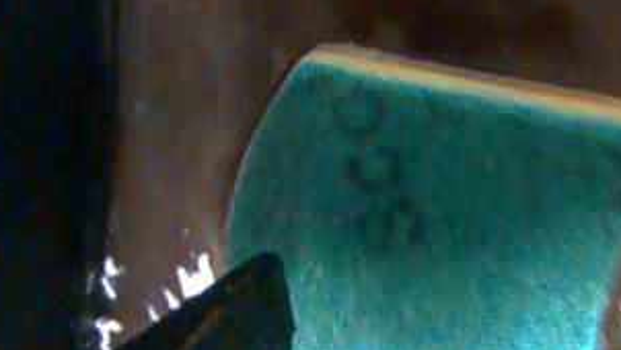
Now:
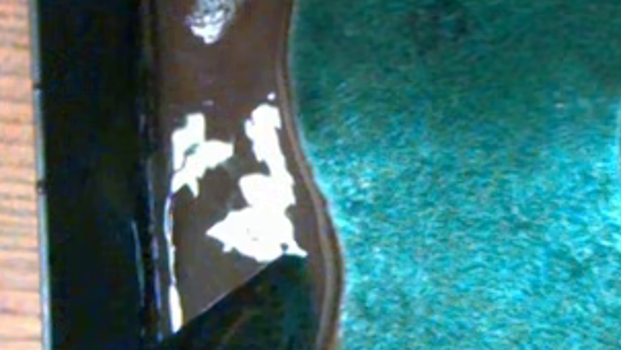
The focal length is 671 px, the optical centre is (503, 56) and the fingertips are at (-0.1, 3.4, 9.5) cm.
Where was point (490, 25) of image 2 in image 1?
[449, 228]
